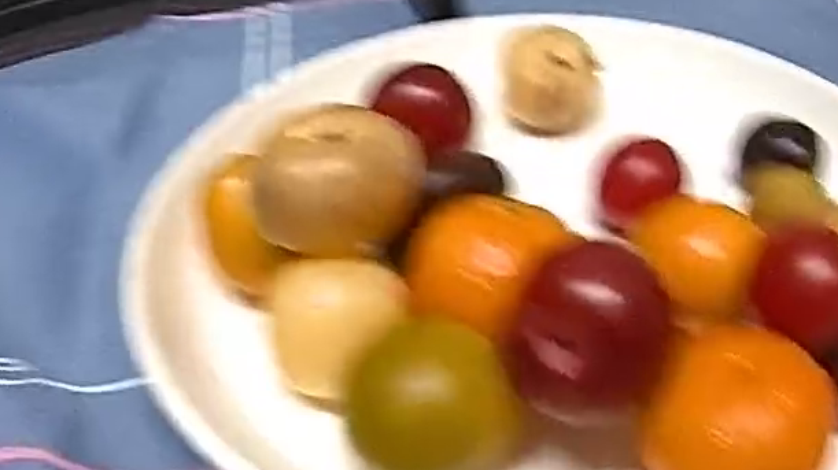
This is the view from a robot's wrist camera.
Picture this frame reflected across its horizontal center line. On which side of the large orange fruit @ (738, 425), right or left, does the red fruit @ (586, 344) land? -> left
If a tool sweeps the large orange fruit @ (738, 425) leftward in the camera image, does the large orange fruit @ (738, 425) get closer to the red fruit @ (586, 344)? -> yes
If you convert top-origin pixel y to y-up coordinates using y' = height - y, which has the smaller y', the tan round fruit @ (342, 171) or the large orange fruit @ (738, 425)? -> the large orange fruit
